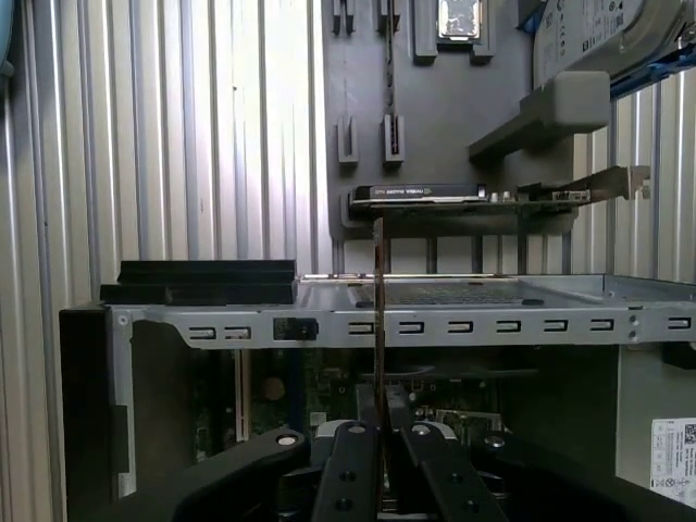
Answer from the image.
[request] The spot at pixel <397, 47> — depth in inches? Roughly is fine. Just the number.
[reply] 13
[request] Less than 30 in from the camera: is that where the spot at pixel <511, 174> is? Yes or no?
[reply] Yes.
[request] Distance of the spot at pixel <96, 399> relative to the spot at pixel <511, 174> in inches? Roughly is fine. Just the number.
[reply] 13
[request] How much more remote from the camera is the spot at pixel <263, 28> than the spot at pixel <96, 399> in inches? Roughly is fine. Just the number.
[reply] 6
